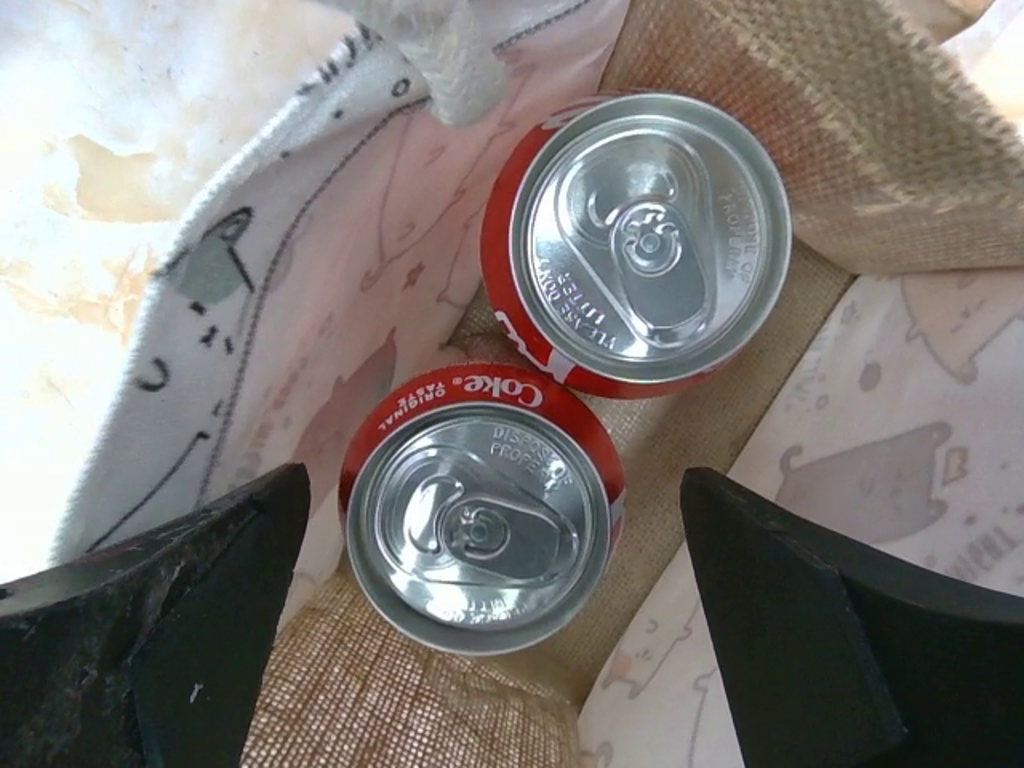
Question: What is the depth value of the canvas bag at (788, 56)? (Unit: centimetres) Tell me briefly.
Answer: The canvas bag at (788, 56) has a depth from the camera of 10 centimetres.

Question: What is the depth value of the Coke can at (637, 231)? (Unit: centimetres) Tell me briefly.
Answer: The Coke can at (637, 231) has a depth from the camera of 11 centimetres.

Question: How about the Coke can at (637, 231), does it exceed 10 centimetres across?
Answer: No

